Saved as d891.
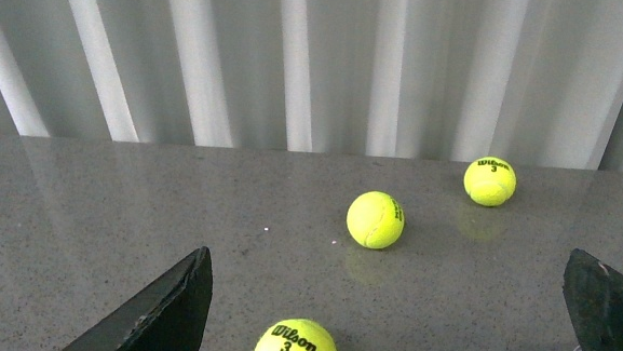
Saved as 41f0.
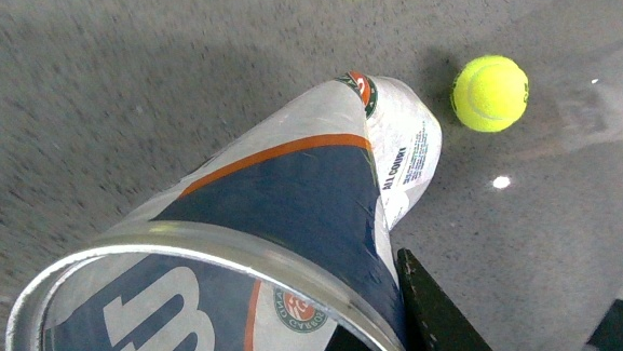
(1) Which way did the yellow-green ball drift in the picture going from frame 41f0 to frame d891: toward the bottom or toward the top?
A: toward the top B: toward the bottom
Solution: B
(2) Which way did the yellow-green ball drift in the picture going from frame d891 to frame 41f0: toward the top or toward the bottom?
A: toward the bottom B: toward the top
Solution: B
